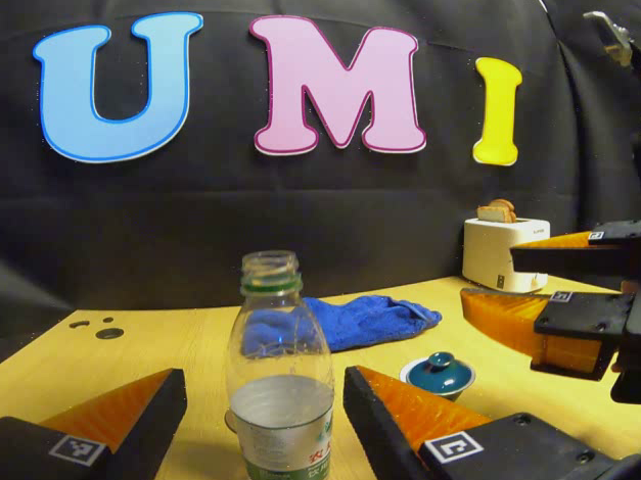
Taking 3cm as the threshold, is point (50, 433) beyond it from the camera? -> yes
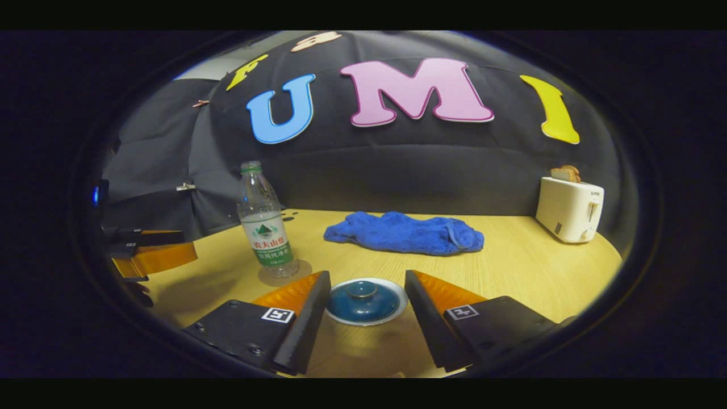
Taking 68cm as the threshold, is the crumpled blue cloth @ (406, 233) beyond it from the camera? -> no
